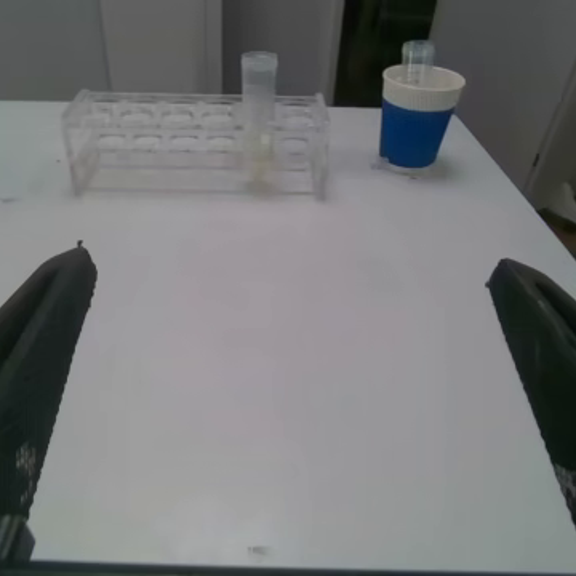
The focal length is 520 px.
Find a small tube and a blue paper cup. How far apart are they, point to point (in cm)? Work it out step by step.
Small tube: pixel (418, 48), depth ~ 51.7 cm
Blue paper cup: pixel (418, 106), depth ~ 48.9 cm
Difference in the image plane ~ 6.9 cm
Depth difference = 51.7 - 48.9 = 2.8 cm
Total distance = sqrt(difference in the image plane**2 + depth difference**2) = sqrt(6.9**2 + 2.8**2) = 7.4 cm
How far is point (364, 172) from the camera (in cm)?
53.8
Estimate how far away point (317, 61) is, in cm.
118.8
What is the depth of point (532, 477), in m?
0.27
